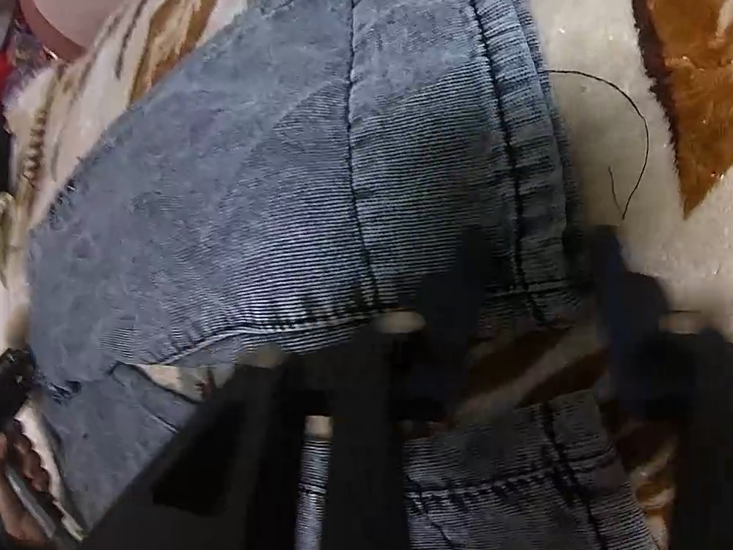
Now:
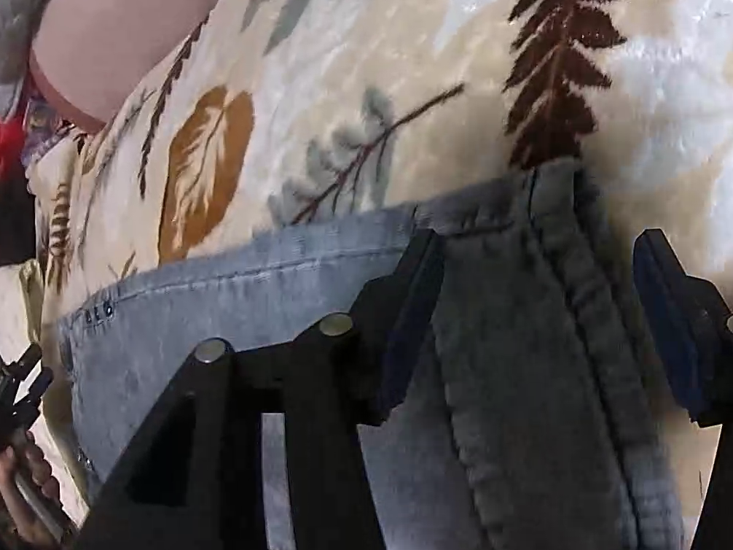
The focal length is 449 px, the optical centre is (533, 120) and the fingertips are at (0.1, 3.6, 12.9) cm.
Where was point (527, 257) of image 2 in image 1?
out of view
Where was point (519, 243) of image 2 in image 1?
out of view
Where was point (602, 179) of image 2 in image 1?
out of view
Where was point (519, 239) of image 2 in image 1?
out of view
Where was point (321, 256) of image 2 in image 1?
[277, 6]
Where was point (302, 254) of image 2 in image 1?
[262, 13]
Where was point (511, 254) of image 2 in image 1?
out of view
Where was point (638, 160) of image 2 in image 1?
out of view
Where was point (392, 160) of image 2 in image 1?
out of view
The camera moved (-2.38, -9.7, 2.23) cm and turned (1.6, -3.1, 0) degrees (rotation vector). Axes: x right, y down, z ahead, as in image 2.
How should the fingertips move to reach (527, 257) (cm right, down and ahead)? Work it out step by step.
Same point in image 1: out of view, so can't triangulate
Estimated depth ≈ 14.2 cm
Right of the camera ≈ -0.2 cm
Down from the camera ≈ 4.5 cm
Offset = (right, down, depth) − fingertips = (-0.2, 4.5, 14.2) − (0.1, 3.6, 12.9) = (-0.3, 0.9, 1.3) cm
Is that point where the fingertips would close? maybe
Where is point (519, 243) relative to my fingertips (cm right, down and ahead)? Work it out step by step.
Same point in image 1: out of view, so can't triangulate
Estimated depth ≈ 14.4 cm
Right of the camera = (x − centre x) × depth ÷ focal length = (519 − 533) × 14.4 ÷ 449 = -0.4 cm
Down from the camera = (y − centre y) × depth ÷ focal length = (243 − 120) × 14.4 ÷ 449 = 3.9 cm
Offset = (right, down, depth) − fingertips = (-0.4, 3.9, 14.4) − (0.1, 3.6, 12.9) = (-0.5, 0.3, 1.5) cm
Is that point where the fingertips would close? maybe
